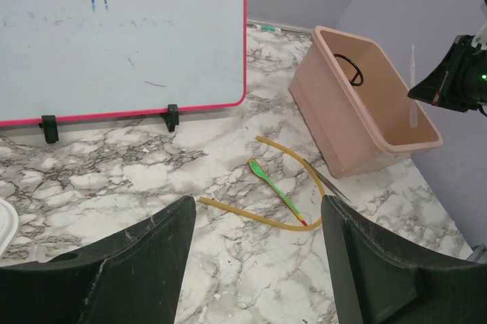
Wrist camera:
State the distance between the gripper fingertips and the amber rubber tube. No need to be exact. Answer in a sentence.
I estimate 33 centimeters.
how far forward must the claw go to be level with the pink bin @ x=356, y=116
No need to be exact. Answer in a sentence.
That'd be 30 centimeters.
Lateral offset direction of the pink bin relative to the TCP: left or right? Tell me briefly.
Easy: right.
